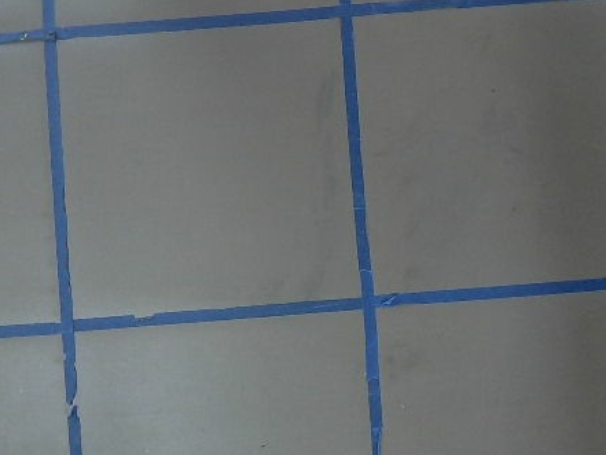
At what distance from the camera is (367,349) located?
1.683ft

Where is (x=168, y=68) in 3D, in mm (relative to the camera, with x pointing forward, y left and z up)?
(525, 110, 130)

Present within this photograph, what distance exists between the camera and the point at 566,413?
509 millimetres

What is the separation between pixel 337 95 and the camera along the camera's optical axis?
52.4 centimetres

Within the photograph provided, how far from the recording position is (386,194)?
51.9 cm

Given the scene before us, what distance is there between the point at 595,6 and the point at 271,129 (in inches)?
11.15

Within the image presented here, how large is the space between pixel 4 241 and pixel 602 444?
0.512 metres

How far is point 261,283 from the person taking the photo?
516mm

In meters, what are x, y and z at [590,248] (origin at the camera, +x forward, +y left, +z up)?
(0.516, -0.233, -0.017)

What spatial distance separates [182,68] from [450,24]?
221mm

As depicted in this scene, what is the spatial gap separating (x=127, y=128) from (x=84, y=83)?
5.1cm

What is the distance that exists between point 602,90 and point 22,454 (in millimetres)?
555

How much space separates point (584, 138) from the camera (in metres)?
0.521

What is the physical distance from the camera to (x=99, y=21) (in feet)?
1.731

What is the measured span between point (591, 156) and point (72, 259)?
43.0 cm

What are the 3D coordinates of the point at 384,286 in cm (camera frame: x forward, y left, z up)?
(51.5, -6.6, -4.8)

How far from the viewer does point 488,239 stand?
51.7 centimetres

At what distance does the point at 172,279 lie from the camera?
0.516 m
